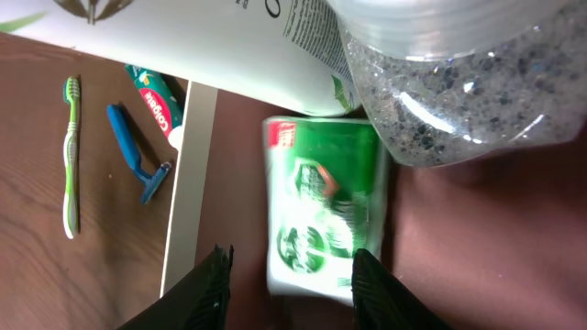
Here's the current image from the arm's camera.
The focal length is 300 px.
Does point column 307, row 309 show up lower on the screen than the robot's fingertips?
Yes.
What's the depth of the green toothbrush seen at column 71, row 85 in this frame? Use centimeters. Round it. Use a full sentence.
Looking through the camera, the green toothbrush is about 34 centimetres away.
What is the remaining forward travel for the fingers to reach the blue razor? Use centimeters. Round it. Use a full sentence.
Along the gripper's pointing direction, the blue razor lies ahead of the fingertips by 15 centimetres.
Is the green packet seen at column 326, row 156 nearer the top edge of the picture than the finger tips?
Yes.
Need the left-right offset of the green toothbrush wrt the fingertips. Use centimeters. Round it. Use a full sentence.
I need to move sideways to line up with the green toothbrush, and the move is 26 centimetres to the left.
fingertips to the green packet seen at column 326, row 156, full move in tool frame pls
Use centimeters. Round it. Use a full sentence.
Your fingertips get to the green packet if you move the hand 2 centimetres to the right, 2 centimetres up and 5 centimetres forward.
